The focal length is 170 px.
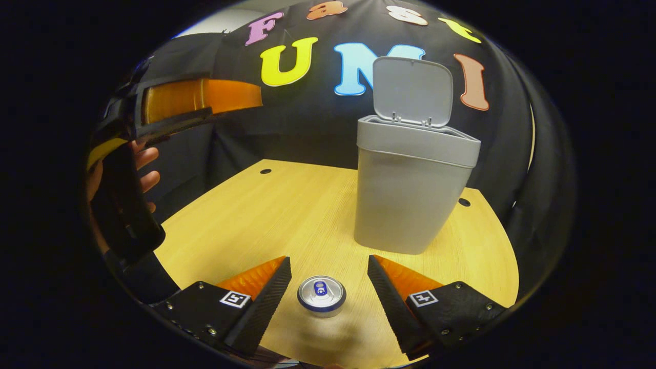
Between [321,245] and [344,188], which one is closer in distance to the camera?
[321,245]

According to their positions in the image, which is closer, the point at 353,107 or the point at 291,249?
the point at 291,249

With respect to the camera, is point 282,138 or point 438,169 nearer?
point 438,169

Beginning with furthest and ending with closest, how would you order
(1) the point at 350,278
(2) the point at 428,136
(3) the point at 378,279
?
(1) the point at 350,278, (2) the point at 428,136, (3) the point at 378,279

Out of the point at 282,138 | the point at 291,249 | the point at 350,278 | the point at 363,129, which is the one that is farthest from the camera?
the point at 282,138

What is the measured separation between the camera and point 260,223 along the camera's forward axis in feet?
1.289

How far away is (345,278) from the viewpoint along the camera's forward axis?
0.862 ft

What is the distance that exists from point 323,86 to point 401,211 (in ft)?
1.895

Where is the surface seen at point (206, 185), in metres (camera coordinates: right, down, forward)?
(-0.774, -0.026, 0.819)

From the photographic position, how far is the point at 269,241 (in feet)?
1.113

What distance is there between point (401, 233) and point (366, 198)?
109 mm

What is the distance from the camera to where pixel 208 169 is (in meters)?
0.780

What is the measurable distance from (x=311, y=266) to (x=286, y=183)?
0.376 m

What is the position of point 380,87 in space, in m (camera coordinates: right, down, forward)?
(0.116, -0.262, 0.291)

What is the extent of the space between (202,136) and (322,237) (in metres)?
0.912

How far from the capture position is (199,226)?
1.159 ft

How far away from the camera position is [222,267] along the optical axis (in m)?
0.255

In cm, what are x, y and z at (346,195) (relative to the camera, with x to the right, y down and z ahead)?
(5.3, 2.0, 51.3)

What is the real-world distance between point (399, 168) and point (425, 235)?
0.170 metres

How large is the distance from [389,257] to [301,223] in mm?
231

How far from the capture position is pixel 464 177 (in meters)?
0.179

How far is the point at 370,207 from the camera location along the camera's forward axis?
0.913ft

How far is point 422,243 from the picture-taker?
0.281 m
